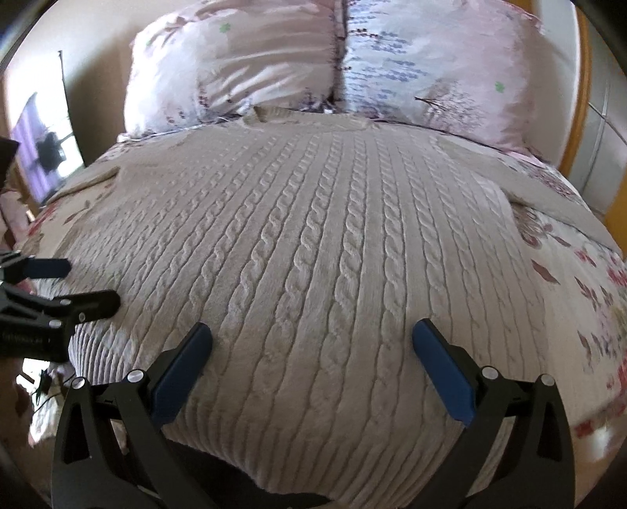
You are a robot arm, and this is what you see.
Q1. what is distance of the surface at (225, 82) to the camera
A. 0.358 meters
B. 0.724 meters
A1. A

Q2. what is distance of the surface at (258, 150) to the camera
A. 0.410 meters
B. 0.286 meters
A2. B

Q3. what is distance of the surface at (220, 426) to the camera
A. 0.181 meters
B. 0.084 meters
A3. B

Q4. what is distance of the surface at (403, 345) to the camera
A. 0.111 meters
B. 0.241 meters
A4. A

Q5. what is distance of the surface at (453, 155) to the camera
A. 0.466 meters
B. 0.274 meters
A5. B

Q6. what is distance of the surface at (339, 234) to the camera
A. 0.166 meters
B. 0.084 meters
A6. A

